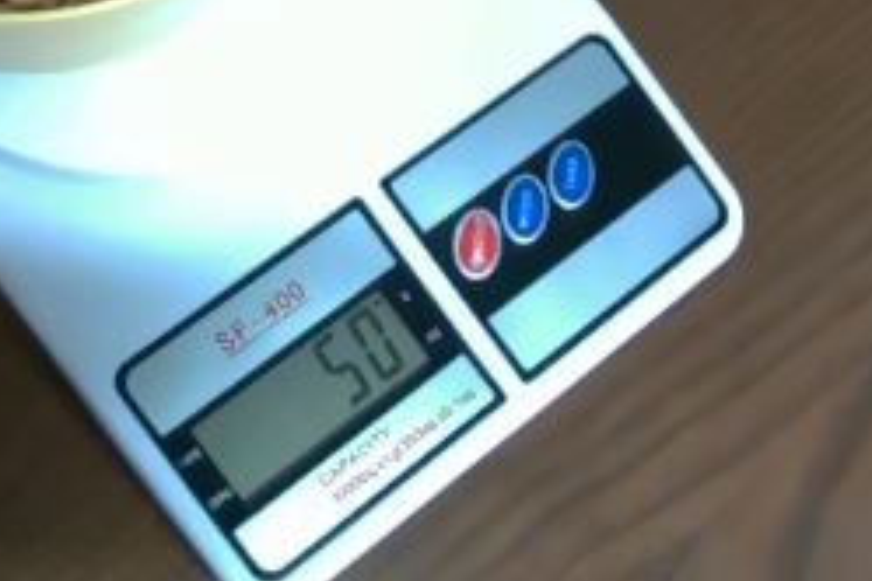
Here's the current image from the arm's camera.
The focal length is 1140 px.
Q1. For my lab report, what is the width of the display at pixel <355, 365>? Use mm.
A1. 19 millimetres

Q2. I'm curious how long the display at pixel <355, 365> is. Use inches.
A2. 2.0 inches

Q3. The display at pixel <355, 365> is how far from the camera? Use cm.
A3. 24.5 centimetres

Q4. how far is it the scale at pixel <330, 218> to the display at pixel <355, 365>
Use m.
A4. 0.032 metres

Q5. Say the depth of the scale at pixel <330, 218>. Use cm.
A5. 24.7 centimetres

